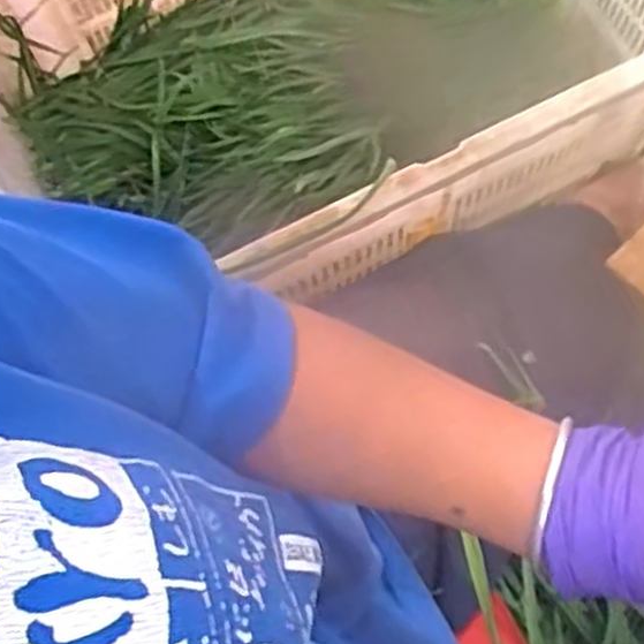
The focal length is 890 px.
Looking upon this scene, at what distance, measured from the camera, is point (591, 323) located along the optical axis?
33.36 inches

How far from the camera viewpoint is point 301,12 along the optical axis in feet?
3.196

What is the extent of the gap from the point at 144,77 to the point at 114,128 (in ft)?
0.239

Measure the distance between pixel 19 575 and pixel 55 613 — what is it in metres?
0.015

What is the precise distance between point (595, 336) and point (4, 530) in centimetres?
70.0

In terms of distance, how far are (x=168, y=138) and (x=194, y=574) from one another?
0.711 m

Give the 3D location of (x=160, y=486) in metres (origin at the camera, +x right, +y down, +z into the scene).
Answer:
(-0.052, 0.053, 0.302)

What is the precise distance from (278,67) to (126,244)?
607 mm

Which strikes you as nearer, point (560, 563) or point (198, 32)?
point (560, 563)

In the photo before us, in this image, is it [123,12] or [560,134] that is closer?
[560,134]

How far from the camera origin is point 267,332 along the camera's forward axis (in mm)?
379

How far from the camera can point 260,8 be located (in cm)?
97.4

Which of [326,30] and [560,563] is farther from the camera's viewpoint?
[326,30]

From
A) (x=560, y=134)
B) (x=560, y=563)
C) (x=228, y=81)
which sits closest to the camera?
(x=560, y=563)

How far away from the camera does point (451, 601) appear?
59.0cm

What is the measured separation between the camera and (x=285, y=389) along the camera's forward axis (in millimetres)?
382

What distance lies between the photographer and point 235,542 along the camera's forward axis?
329 millimetres

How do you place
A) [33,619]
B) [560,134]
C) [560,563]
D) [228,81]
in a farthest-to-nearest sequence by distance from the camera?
[228,81]
[560,134]
[560,563]
[33,619]

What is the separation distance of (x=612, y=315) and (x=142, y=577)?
0.667 metres

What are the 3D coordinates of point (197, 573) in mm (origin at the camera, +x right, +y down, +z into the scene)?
(-38, 78, 292)

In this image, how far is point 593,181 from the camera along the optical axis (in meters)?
0.895

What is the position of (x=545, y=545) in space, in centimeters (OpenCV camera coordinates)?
(8.6, 8.5, 34.7)

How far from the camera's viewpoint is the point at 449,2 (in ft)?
3.321
